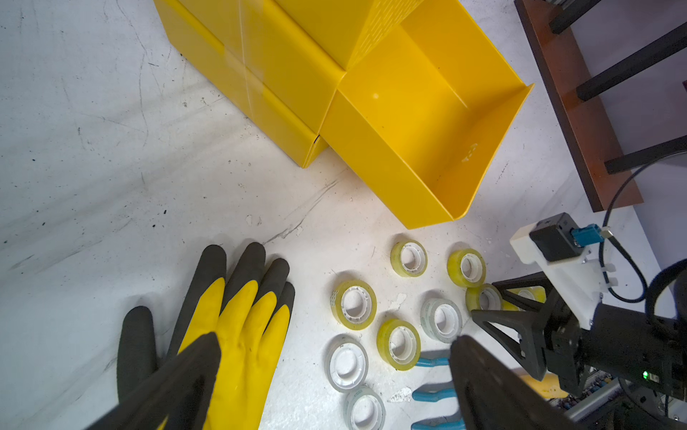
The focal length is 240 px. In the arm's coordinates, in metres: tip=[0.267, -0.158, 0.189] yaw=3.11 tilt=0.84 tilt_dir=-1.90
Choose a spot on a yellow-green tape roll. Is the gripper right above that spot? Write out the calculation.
Yellow-green tape roll: at (397, 335)
Spot straight below the gripper: (289, 319)
Offset right in the image ≈ 0.129 m
Offset up in the image ≈ -0.021 m
Image right, in the arm's axes = (cos(yaw), sin(yaw)) = (cos(3.11), sin(3.11)) = (-1.000, 0.032)
Image up, in the arm's axes = (-sin(yaw), cos(yaw)) = (-0.032, -1.000)
Move = offset right × image right + offset up × image up = 0.129 × (-1.000, 0.032) + (-0.021) × (-0.032, -1.000) = (-0.128, 0.025) m
Target = tip + move = (0.267, -0.158) + (-0.128, 0.025) = (0.139, -0.133) m
Distance to move = √((-0.128)² + 0.025²) = 0.130 m
Lined up (within 0.02 m)? 0.130 ≥ 0.02, so no
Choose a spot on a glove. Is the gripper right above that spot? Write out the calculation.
Glove: at (242, 308)
Spot straight below the gripper: (289, 319)
Offset right in the image ≈ -0.044 m
Offset up in the image ≈ 0.010 m
Image right, in the arm's axes = (cos(yaw), sin(yaw)) = (cos(3.11), sin(3.11)) = (-1.000, 0.032)
Image up, in the arm's axes = (-sin(yaw), cos(yaw)) = (-0.032, -1.000)
Move = offset right × image right + offset up × image up = -0.044 × (-1.000, 0.032) + 0.010 × (-0.032, -1.000) = (0.044, -0.011) m
Target = tip + move = (0.267, -0.158) + (0.044, -0.011) = (0.311, -0.169) m
Distance to move = √(0.044² + (-0.011)²) = 0.045 m
Lined up (within 0.02 m)? 0.045 ≥ 0.02, so no
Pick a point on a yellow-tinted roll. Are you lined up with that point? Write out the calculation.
Yellow-tinted roll: at (466, 266)
Spot straight below the gripper: (289, 319)
Offset right in the image ≈ 0.238 m
Offset up in the image ≈ 0.056 m
Image right, in the arm's axes = (cos(yaw), sin(yaw)) = (cos(3.11), sin(3.11)) = (-1.000, 0.032)
Image up, in the arm's axes = (-sin(yaw), cos(yaw)) = (-0.032, -1.000)
Move = offset right × image right + offset up × image up = 0.238 × (-1.000, 0.032) + 0.056 × (-0.032, -1.000) = (-0.240, -0.048) m
Target = tip + move = (0.267, -0.158) + (-0.240, -0.048) = (0.027, -0.206) m
Distance to move = √((-0.240)² + (-0.048)²) = 0.245 m
Lined up (within 0.02 m)? 0.245 ≥ 0.02, so no
